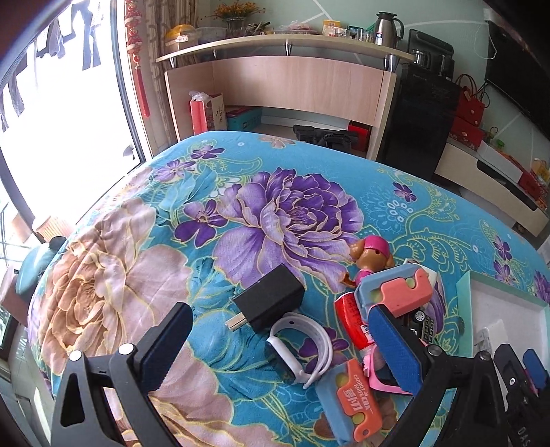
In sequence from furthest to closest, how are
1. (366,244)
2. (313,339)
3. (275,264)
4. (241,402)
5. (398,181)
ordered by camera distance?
(398,181)
(275,264)
(366,244)
(313,339)
(241,402)

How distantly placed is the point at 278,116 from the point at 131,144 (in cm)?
116.7

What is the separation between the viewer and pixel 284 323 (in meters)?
0.168

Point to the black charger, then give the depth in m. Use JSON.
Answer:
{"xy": [271, 302], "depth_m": 0.153}

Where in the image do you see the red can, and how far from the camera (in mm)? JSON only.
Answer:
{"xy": [350, 319], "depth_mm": 165}

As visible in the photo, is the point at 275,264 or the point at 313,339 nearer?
the point at 313,339

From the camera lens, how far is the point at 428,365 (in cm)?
5.7

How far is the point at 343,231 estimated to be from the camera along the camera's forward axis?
0.251 meters

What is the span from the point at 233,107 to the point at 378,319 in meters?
1.691

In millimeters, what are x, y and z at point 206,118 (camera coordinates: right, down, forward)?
(-445, -758, 1079)

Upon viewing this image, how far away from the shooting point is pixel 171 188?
0.963ft

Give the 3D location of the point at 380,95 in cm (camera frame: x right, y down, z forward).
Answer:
(60.7, -88.1, 93.0)

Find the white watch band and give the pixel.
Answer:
[303, 347]

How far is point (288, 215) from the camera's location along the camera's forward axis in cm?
26.4

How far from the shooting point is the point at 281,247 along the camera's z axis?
23.2 cm

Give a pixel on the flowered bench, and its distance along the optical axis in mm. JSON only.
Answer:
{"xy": [137, 240], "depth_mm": 224}

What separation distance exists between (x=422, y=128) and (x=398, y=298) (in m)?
1.185

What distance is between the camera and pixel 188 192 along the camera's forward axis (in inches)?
11.32

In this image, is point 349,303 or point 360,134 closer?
point 349,303

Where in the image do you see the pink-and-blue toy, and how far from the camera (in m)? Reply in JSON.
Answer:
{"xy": [395, 292], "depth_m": 0.151}

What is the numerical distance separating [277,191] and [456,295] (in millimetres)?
285

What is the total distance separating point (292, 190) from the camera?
297mm
